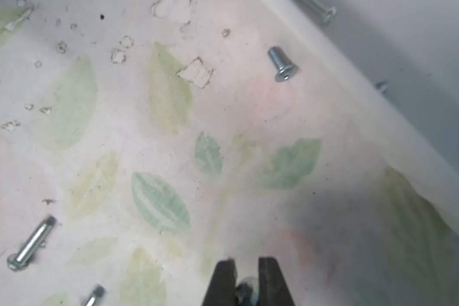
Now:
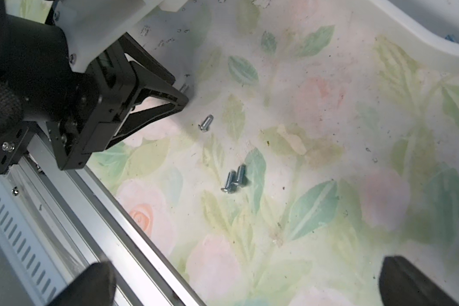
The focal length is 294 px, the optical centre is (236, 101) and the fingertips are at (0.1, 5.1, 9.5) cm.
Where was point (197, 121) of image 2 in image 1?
[72, 296]
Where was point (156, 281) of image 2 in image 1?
out of view
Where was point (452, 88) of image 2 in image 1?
out of view
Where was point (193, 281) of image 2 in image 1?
out of view
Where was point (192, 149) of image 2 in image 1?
out of view
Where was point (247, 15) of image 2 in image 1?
[168, 97]
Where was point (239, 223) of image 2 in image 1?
out of view
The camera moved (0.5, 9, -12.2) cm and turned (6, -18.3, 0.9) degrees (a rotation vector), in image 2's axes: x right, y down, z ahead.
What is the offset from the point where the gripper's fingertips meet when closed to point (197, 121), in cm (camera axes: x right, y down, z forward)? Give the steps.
Same point in image 1: (72, 296)
Lens distortion: small
Corrected for the turn = (72, 296) rotated by (-6, 18.3, -0.9) degrees = (175, 319)
Parallax in y = 319 - 121 = 198 px
Pixels from centre = 319 - 101 = 218 px
Depth = (focal length * move down - pixels from centre * move ahead) / parallax = (294 * 9 - 218 * (-12.2)) / 198 = (2646 - (-2659.6)) / 198 = 5305.6 / 198 = 26.8 cm
Right of the camera ~ -3.6 cm
Down from the camera ~ 1.6 cm
Offset = (right, down, depth) - fingertips = (-3.6, 1.6, 26.8) - (0.1, 5.1, 9.5) = (-3.7, -3.5, 17.3) cm
Is that point where the fingertips would close? no
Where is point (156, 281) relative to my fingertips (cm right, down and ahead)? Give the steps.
Same point in image 1: out of view, so can't triangulate
Estimated depth ~ 26.6 cm
Right of the camera ~ -7.3 cm
Down from the camera ~ 15.1 cm
Offset = (right, down, depth) - fingertips = (-7.3, 15.1, 26.6) - (0.1, 5.1, 9.5) = (-7.4, 10.0, 17.1) cm
Is that point where the fingertips would close? no
